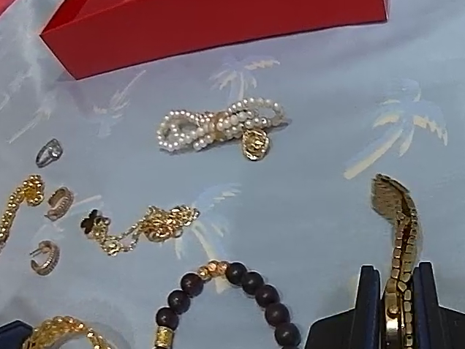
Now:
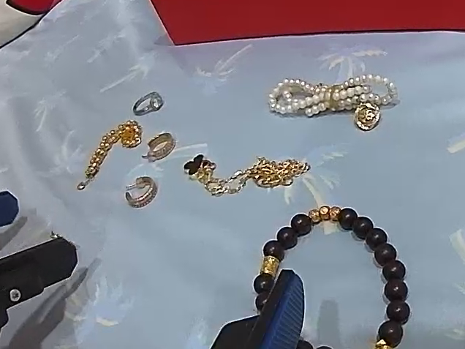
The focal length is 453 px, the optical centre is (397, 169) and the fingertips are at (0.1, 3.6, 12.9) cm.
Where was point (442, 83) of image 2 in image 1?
[338, 90]
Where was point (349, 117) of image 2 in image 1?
[238, 147]
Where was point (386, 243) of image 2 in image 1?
[277, 302]
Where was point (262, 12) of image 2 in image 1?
[155, 33]
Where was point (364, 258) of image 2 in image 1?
[256, 320]
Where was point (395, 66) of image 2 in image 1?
[287, 77]
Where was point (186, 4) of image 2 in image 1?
[78, 37]
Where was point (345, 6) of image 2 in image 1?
[231, 14]
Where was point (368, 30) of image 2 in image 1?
[263, 36]
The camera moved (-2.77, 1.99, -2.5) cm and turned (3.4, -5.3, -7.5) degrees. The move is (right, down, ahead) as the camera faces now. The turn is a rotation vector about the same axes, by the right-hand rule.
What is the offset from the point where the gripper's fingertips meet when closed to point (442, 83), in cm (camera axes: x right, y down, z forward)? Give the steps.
Same point in image 1: (338, 90)
Lens distortion: small
Corrected for the turn = (338, 90) rotated by (-3.4, 5.3, 7.5) degrees = (389, 114)
Shift in x = 389 - 442 = -53 px
Pixels from centre = 389 - 397 = -8 px
Depth = (focal length × move right - pixels from centre × move ahead) / shift = (453 × (-2.77) - (-8) × (-2.5)) / (-53) = (-1254.81 - 20) / (-53) = -1274.81 / (-53) = 24.1 cm
Right of the camera = (x - centre x) × depth / focal length = (442 - 397) × 24.1 / 453 = 2.4 cm
Down from the camera = (y - centre y) × depth / focal length = (83 - 169) × 24.1 / 453 = -4.6 cm
From the fingertips = (right, down, depth) - fingertips = (2.4, -4.6, 24.1) - (0.1, 3.6, 12.9) = (2.3, -8.2, 11.2) cm
Would closing now pinch that exact spot? no
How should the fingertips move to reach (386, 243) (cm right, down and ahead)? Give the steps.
Same point in image 1: (277, 302)
Lens distortion: large, but it mostly cancels out here
Corrected for the turn = (277, 302) rotated by (-3.4, 5.3, 7.5) degrees = (301, 314)
Shift in x = 301 - 386 = -85 px
Pixels from centre = 301 - 397 = -96 px
Depth = (focal length × move right - pixels from centre × move ahead) / shift = (453 × (-2.77) - (-96) × (-2.5)) / (-85) = (-1254.81 - 240) / (-85) = -1494.81 / (-85) = 17.6 cm
Right of the camera = (x - centre x) × depth / focal length = (386 - 397) × 17.6 / 453 = -0.4 cm
Down from the camera = (y - centre y) × depth / focal length = (243 - 169) × 17.6 / 453 = 2.9 cm
From the fingertips = (right, down, depth) - fingertips = (-0.4, 2.9, 17.6) - (0.1, 3.6, 12.9) = (-0.5, -0.7, 4.7) cm
Would closing now pinch that exact spot? no
